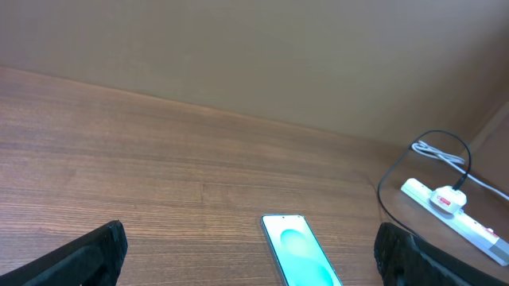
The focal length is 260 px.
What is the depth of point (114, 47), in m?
0.517
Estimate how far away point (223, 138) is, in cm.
52.0
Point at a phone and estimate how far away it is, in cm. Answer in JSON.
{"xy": [306, 269], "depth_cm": 30.2}
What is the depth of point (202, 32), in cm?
53.7
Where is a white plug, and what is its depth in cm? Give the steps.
Position in the image: (448, 198)
Edges: (442, 208), (454, 190)
Apparent size = √((454 - 442)² + (208 - 190)²) = 22 px
Actual size ≈ 4.4 cm
Distance from the camera = focal length × actual size / apparent size = 260 × 4.4 / 22 = 52.0 cm
